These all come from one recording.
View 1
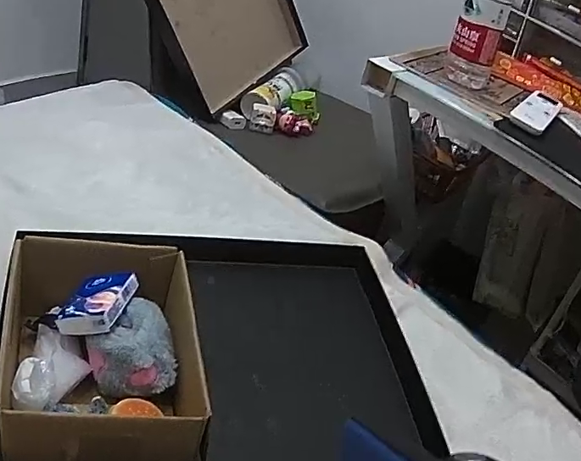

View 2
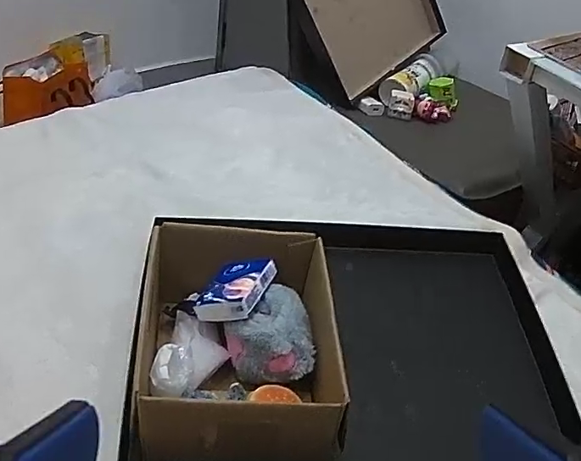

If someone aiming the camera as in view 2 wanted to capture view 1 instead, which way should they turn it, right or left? Right
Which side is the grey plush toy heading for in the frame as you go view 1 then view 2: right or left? Right
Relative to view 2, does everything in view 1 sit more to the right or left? Left
